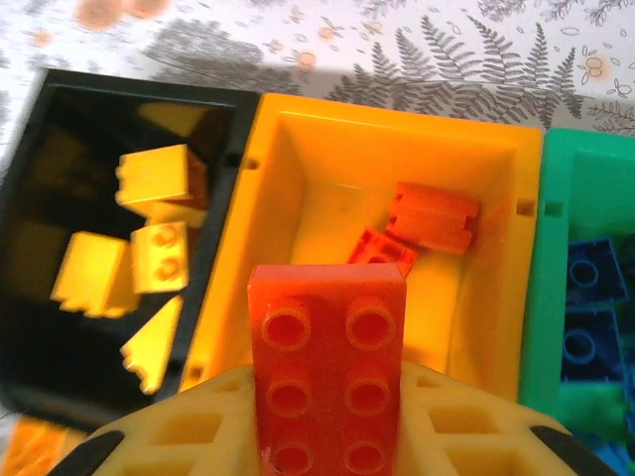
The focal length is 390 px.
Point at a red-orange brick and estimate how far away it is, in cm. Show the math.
Pixel: (327, 346)
Opposite edges: (254, 369), (400, 369)
Apparent size = 400 - 254 = 146 px
Actual size ~ 3.0 cm
Depth = focal length * actual size / apparent size = 390 * 3.0 / 146 = 8.0 cm
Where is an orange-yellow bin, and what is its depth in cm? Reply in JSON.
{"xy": [327, 149], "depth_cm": 19.1}
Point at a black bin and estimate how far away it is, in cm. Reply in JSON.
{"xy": [139, 93], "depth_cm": 18.6}
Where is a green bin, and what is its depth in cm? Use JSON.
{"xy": [541, 298], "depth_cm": 13.8}
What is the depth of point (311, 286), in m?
0.076
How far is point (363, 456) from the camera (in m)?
0.083
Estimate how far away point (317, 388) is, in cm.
8.1
